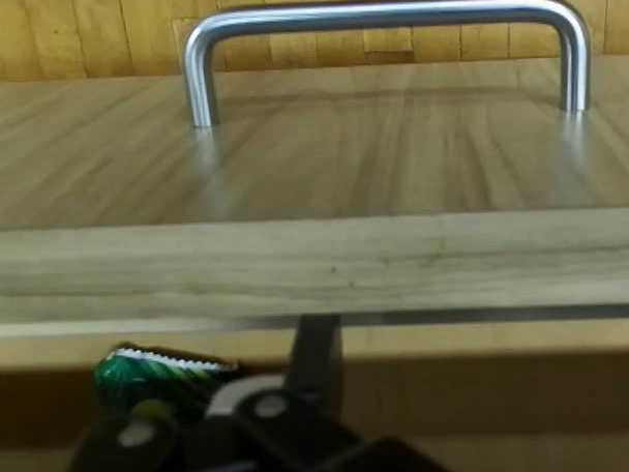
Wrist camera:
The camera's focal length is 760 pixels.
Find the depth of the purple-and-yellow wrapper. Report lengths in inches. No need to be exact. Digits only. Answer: Not found.
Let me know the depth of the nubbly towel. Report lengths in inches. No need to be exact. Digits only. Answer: Can't see any nubbly towel.
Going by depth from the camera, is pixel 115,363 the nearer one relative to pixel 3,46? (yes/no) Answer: Yes.
